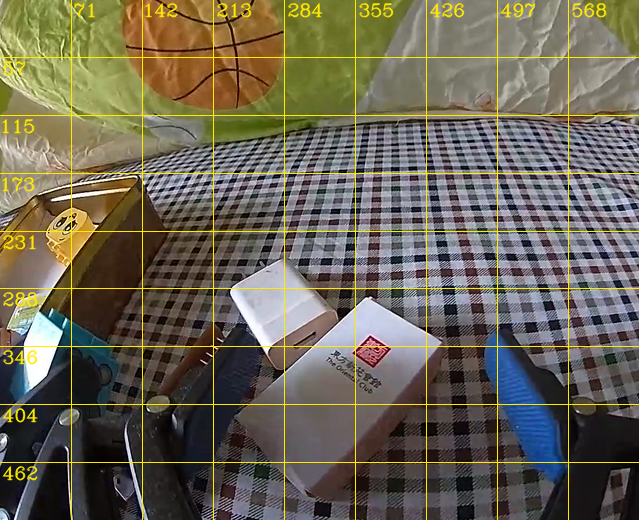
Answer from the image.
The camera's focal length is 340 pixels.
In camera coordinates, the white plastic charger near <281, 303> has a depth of 16.0 centimetres.
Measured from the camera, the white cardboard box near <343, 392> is 11.8 centimetres away.
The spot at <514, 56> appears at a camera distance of 23.7 centimetres.
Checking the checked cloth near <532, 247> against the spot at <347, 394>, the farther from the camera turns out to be the checked cloth near <532, 247>.
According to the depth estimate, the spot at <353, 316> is 14.1 centimetres from the camera.
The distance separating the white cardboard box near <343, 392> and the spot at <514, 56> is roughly 31.2 centimetres.
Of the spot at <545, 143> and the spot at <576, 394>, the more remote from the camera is the spot at <545, 143>.
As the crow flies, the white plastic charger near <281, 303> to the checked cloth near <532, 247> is 14.9 centimetres.
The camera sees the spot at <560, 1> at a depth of 18.5 centimetres.
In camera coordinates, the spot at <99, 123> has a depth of 31.7 centimetres.
